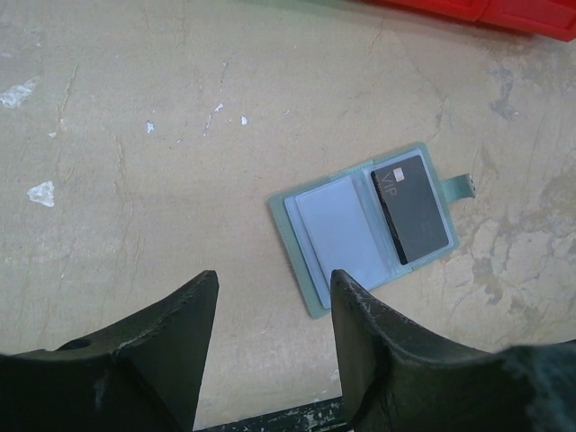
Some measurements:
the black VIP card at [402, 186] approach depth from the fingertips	6in
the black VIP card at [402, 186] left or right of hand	Right
